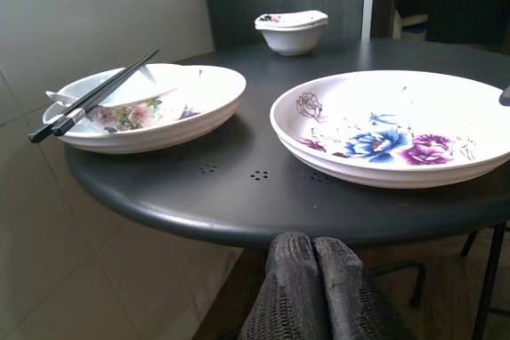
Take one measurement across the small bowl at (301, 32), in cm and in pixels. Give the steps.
True size ≈ 11.2 cm
Edges: (263, 36), (322, 31)
Size in the image = √((322 - 263)² + (36 - 31)²) = 59 px
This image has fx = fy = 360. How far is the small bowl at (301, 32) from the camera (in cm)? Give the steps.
Distance from the camera = focal length · true size / size in the image = 360 · 11.2 / 59 = 68.3 cm
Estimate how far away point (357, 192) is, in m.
0.28
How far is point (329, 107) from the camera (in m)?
0.37
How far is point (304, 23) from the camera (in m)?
0.64
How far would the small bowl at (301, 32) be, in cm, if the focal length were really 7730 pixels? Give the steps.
Distance from the camera = focal length · true size / size in the image = 7730 · 11.2 / 59 = 1467.4 cm
